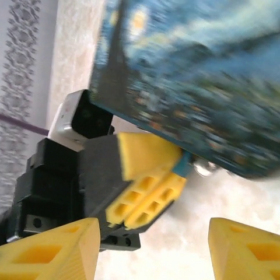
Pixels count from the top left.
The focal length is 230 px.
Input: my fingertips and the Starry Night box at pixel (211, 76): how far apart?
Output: Approximately 6.9 centimeters.
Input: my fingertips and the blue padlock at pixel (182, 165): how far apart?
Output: Approximately 5.6 centimeters.
